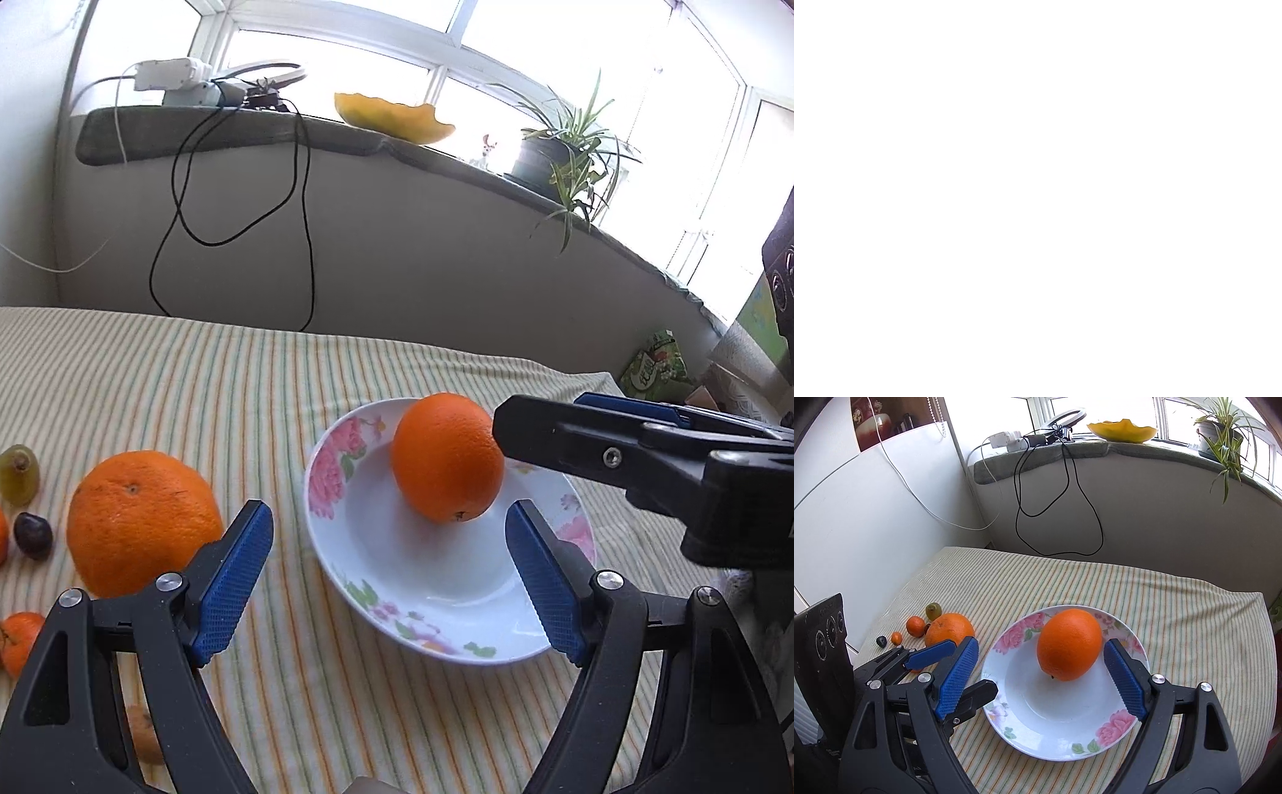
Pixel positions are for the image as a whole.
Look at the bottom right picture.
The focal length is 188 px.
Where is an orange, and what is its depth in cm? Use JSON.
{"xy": [1068, 644], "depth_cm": 16.5}
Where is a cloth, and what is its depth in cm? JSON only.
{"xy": [1175, 617], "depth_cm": 21.1}
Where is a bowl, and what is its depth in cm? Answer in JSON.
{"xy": [1038, 714], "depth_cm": 16.9}
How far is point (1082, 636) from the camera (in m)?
0.168
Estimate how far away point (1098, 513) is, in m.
0.447
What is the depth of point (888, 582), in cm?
38.5
